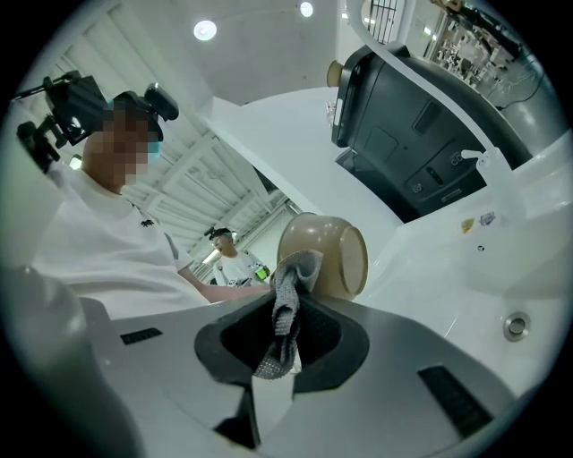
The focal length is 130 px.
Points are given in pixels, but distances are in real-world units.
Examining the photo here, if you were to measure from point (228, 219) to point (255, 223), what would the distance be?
835 mm

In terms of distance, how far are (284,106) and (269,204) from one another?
231.9cm

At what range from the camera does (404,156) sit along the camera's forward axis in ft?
1.33

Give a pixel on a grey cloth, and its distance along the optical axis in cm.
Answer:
(285,309), 8.6 cm

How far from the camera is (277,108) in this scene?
1922mm

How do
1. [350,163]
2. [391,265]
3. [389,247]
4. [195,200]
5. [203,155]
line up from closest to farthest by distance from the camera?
[391,265] → [389,247] → [350,163] → [203,155] → [195,200]

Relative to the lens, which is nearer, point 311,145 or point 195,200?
point 311,145

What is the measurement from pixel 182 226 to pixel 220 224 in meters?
0.86

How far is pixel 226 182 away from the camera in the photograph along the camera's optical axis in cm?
234.3

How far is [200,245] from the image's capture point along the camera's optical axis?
294.2 cm

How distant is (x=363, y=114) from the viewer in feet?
1.35

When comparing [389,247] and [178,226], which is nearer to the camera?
[389,247]

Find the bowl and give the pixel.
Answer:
(330, 253)

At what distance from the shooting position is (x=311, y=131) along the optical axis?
1690 millimetres

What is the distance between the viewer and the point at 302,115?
5.909ft

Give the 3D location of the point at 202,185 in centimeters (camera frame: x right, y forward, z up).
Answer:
(-137.9, 198.4, 66.7)

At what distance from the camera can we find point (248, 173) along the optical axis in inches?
88.53

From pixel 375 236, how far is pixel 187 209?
260.2 centimetres

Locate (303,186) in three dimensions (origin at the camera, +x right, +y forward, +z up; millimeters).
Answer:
(77, 581, 174)
